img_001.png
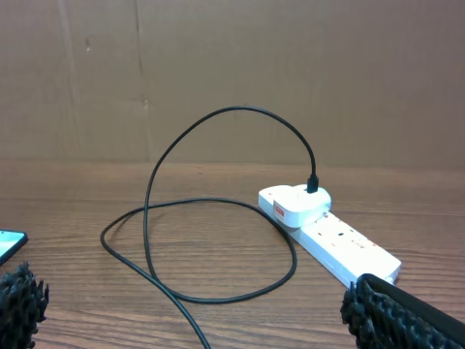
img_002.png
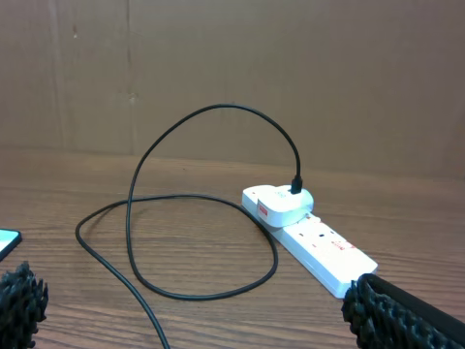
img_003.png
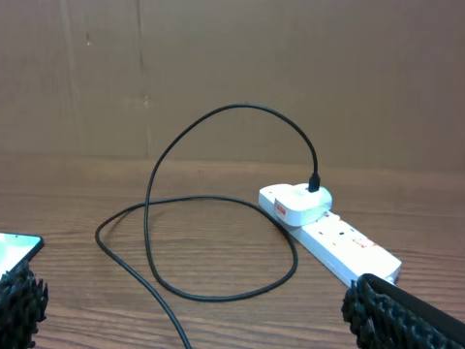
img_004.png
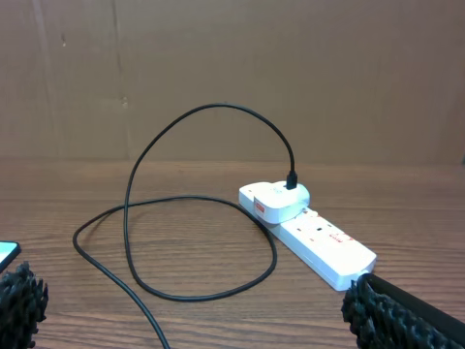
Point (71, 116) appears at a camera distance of 57.9 centimetres.
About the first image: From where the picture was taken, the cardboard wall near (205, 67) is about 55.7 centimetres away.
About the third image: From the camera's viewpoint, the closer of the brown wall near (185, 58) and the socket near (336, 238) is the socket.
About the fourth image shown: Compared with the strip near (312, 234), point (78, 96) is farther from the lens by 18.4 centimetres.
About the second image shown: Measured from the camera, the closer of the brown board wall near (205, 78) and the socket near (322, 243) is the socket.
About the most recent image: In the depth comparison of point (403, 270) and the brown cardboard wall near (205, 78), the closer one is point (403, 270).
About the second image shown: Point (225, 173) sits 57.7 centimetres from the camera.
